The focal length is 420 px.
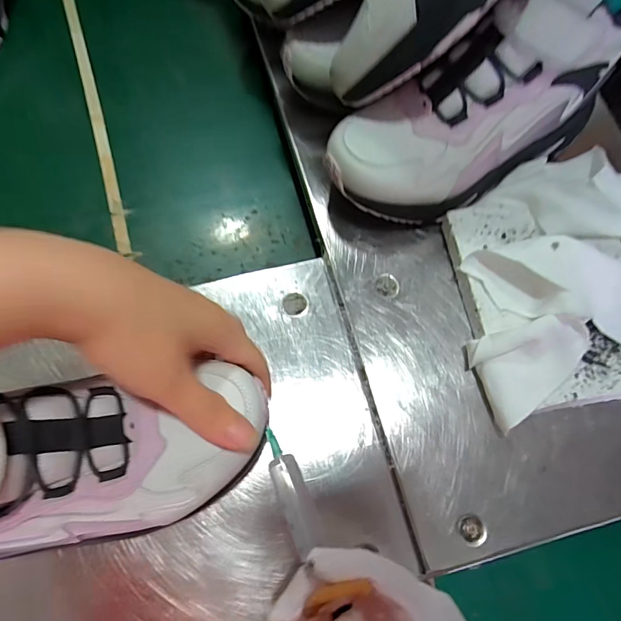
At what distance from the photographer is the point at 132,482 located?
8.44 inches

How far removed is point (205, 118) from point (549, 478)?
0.43 meters

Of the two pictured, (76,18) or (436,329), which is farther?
(76,18)

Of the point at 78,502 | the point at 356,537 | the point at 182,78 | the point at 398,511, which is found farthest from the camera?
the point at 182,78

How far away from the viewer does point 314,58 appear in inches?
13.82

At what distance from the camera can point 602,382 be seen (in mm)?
296

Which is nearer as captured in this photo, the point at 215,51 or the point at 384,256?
the point at 384,256

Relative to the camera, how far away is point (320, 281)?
1.086 feet

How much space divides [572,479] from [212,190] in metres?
0.37

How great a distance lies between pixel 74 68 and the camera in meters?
0.44

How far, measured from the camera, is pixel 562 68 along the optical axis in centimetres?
29.1

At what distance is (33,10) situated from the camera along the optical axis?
46.5 cm

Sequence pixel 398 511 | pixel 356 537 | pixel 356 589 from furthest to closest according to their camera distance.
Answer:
pixel 356 537 → pixel 398 511 → pixel 356 589

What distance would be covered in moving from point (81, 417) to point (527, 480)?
0.28 meters

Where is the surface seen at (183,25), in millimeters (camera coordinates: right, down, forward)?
(-131, -290, 450)

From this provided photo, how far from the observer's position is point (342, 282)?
13.09 inches

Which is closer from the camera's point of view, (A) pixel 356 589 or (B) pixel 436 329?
(A) pixel 356 589

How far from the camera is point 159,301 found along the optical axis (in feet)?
0.62

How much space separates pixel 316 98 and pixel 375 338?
21.0 centimetres

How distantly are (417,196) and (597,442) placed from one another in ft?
0.71

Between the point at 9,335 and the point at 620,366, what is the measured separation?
36.0 cm

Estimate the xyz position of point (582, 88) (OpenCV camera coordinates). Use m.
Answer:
(0.197, -0.161, 0.325)

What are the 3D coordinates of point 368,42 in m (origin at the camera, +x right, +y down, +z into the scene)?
(0.035, -0.166, 0.277)
